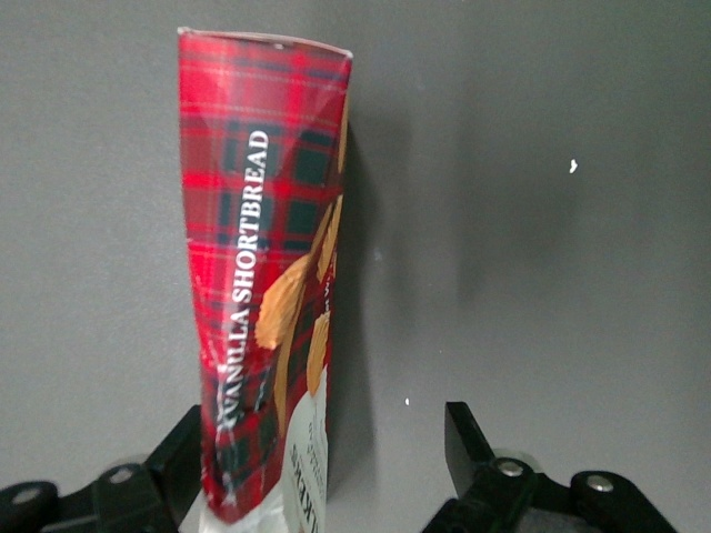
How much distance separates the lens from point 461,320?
23.5 cm

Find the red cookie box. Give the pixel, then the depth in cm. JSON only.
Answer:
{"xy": [267, 322], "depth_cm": 10.6}

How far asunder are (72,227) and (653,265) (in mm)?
306

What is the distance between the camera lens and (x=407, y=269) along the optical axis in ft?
0.743

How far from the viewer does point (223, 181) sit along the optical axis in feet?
0.313

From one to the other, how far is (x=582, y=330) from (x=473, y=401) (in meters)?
0.074

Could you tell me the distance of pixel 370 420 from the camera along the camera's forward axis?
0.795 ft

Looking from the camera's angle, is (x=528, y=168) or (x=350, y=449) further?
(x=350, y=449)

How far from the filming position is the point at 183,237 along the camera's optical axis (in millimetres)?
212

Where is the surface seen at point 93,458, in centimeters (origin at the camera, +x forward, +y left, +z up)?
(23.1, 14.3, -10.0)

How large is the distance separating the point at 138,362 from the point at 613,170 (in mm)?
269

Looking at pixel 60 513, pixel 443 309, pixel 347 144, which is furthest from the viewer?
pixel 443 309

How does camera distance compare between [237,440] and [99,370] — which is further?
[99,370]

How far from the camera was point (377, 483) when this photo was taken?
25.1 cm

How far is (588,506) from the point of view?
0.092 m

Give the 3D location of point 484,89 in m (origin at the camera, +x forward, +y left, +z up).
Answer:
(0.211, -0.062, 0.090)

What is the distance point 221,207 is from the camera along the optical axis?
3.80 inches

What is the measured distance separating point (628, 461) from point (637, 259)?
129mm
